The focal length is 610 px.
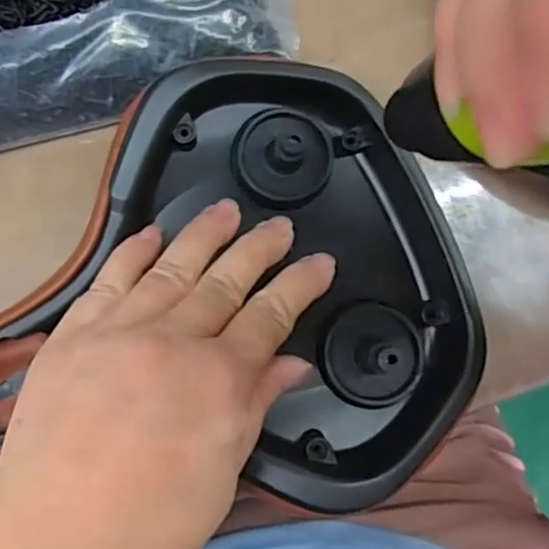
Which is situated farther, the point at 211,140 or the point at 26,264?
the point at 26,264

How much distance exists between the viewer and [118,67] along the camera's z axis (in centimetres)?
26.8

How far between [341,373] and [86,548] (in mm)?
125

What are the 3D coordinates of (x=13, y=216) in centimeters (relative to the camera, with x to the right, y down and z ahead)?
(-13.4, -3.0, 29.6)

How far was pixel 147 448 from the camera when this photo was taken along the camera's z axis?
18.6cm

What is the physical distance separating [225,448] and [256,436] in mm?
34

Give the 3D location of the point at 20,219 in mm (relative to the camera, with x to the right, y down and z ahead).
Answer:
(-132, -29, 299)

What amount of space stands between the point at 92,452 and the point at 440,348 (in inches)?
5.96

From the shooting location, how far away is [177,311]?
21.3cm

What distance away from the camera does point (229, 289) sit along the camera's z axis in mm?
232

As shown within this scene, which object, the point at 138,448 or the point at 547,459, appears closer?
the point at 138,448

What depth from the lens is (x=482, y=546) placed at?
1.241ft

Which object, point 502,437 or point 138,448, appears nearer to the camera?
point 138,448

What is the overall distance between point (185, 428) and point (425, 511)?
230mm

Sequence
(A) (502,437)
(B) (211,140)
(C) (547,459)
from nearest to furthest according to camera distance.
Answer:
(B) (211,140), (A) (502,437), (C) (547,459)

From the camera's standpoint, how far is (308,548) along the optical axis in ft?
1.10

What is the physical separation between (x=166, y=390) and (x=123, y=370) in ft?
0.05

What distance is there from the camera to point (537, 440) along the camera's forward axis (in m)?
1.10

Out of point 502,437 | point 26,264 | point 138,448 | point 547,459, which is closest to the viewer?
point 138,448

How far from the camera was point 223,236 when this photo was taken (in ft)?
0.81

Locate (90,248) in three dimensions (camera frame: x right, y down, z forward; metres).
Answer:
(-0.074, -0.011, 0.238)

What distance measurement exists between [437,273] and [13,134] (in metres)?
0.20

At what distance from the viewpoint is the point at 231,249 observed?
0.24 meters
